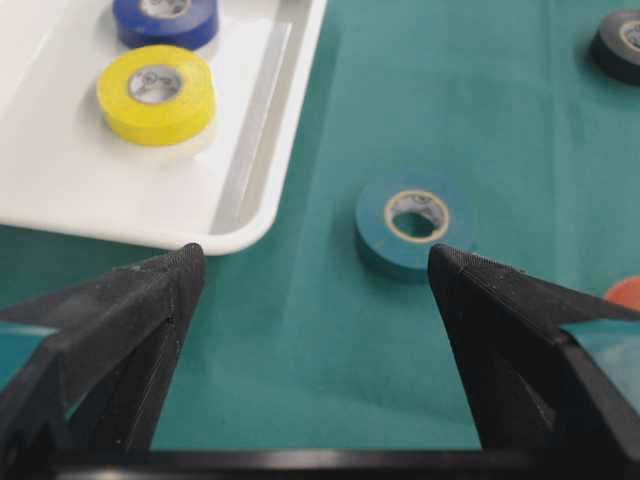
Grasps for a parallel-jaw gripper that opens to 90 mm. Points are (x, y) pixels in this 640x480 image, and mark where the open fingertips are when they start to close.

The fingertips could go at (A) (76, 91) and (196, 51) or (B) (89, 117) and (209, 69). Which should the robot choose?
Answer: B

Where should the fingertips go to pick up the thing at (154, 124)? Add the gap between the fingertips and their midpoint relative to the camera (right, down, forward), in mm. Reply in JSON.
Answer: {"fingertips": [[90, 113], [223, 90]], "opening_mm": 90, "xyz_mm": [-106, -87, 433]}

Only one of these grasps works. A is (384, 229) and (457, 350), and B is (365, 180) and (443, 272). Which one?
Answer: B

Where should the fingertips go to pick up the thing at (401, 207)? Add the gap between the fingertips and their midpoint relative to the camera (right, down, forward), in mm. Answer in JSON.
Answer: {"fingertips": [[340, 206], [486, 247]], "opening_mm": 90, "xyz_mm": [59, -2, 385]}

